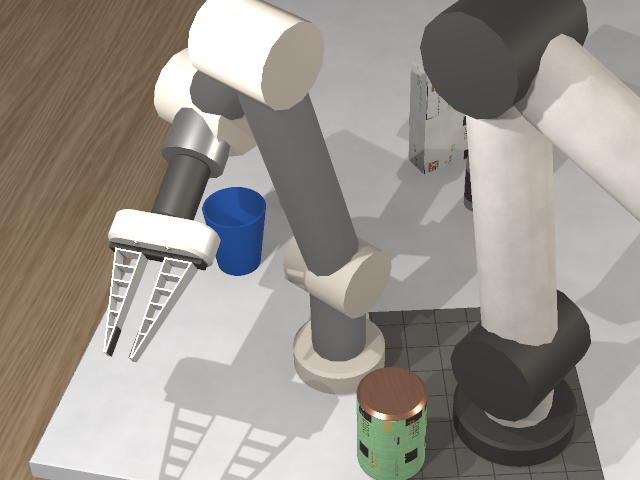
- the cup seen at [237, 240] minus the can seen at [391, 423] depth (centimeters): 27
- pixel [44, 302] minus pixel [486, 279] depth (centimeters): 154
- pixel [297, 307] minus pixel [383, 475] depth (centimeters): 22
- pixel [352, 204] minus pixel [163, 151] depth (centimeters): 49
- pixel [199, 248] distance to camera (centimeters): 115
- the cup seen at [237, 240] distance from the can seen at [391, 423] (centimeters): 37
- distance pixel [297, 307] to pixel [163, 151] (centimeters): 40
